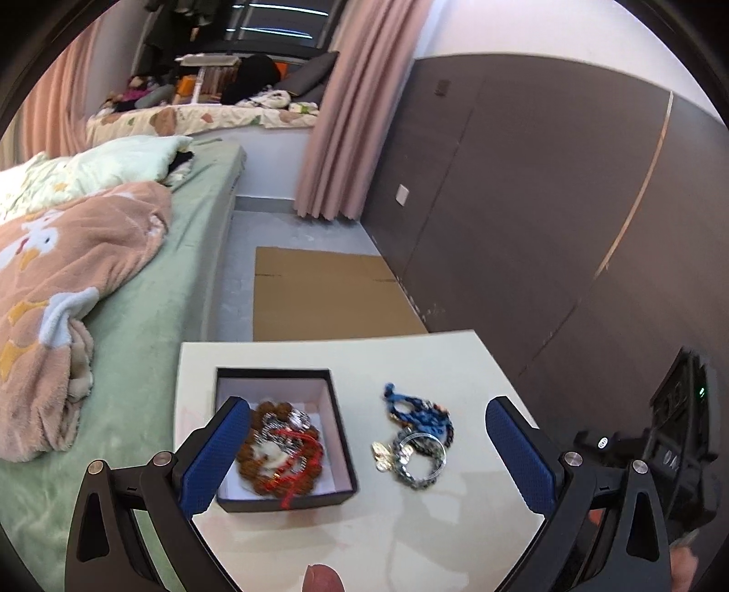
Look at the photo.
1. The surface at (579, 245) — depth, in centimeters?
54.7 cm
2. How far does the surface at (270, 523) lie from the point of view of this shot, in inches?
7.0 in
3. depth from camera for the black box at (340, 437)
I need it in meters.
0.212 m
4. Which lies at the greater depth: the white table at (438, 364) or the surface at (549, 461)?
The white table at (438, 364)
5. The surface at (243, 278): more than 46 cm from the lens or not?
Yes
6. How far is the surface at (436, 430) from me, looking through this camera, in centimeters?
28.5 cm
